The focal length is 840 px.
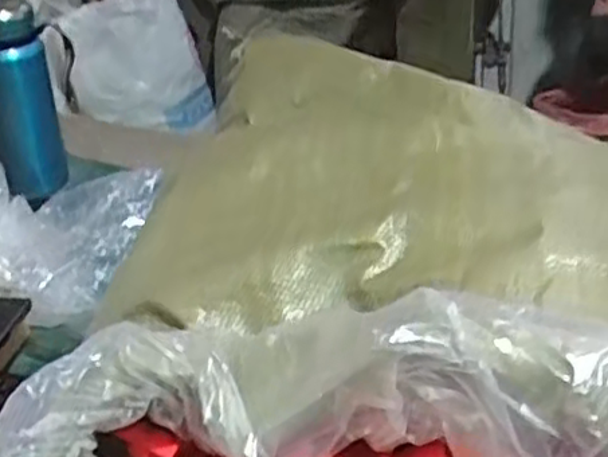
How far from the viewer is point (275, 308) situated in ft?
1.890

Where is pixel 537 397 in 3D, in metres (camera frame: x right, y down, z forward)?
(0.118, 0.085, 0.430)

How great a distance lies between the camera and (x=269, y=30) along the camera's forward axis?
1.505 m

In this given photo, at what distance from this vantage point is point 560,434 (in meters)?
0.431

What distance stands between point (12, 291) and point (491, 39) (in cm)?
105.2

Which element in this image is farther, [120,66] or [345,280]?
[120,66]

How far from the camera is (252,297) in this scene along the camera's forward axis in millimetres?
577

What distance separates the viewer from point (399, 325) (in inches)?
17.12

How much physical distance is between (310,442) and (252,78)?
427 millimetres

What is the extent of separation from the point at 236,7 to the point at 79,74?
1.018 feet

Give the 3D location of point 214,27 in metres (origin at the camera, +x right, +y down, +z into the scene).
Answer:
(-0.157, -0.350, 1.467)

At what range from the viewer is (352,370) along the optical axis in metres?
0.432

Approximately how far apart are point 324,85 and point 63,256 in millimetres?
281

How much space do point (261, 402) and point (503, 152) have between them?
0.273 metres

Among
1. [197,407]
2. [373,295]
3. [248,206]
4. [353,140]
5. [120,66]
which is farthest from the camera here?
[120,66]

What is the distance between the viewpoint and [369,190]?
2.055 feet

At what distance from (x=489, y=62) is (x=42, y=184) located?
0.994 meters

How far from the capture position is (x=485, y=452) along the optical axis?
1.476 ft

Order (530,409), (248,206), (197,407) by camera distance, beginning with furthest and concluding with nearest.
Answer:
1. (248,206)
2. (197,407)
3. (530,409)

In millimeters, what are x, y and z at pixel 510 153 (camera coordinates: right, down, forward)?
(153, -55, 628)

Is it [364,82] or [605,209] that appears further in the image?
[364,82]

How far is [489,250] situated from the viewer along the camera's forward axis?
54.0 cm

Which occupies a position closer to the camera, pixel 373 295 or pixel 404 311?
pixel 404 311
